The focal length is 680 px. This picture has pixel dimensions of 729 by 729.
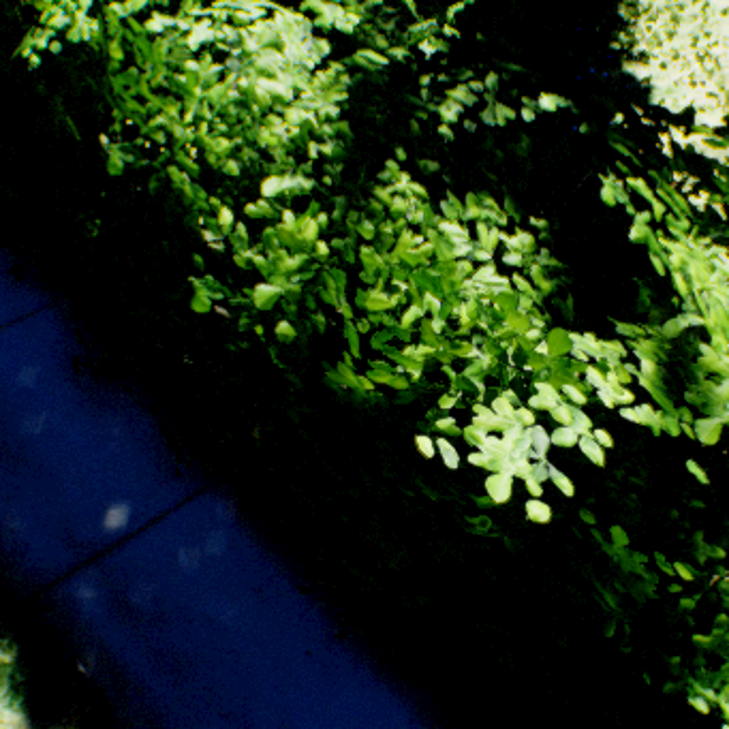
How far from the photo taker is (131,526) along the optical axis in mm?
4037

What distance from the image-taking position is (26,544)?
13.0ft

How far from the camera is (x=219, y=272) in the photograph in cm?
286

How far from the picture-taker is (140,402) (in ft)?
15.0

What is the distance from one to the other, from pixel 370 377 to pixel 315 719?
7.04ft

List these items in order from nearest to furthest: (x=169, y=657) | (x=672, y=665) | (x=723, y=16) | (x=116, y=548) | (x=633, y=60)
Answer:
(x=672, y=665)
(x=169, y=657)
(x=116, y=548)
(x=633, y=60)
(x=723, y=16)

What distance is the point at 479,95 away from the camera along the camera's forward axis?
2.76m

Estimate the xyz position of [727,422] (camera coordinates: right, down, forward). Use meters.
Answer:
(1.04, 0.16, 1.80)

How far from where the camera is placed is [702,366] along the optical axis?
188cm

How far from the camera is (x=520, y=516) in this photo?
2234mm

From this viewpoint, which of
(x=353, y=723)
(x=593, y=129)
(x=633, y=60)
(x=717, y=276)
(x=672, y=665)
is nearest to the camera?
(x=672, y=665)

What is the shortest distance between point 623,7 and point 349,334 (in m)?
8.92

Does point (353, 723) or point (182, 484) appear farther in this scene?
point (182, 484)

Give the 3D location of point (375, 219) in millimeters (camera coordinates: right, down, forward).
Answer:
(52, -450, 2233)

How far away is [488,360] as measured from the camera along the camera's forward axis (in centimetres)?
187

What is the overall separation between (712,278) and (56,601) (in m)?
3.50

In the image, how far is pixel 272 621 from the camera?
369 centimetres

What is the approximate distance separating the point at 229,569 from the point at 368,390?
1980 millimetres

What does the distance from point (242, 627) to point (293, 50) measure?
275 cm

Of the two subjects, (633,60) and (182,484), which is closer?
(182,484)

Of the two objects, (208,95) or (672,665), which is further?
(208,95)

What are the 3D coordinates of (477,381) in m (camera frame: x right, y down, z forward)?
(0.34, 0.05, 1.98)

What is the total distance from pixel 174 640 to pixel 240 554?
21.2 inches
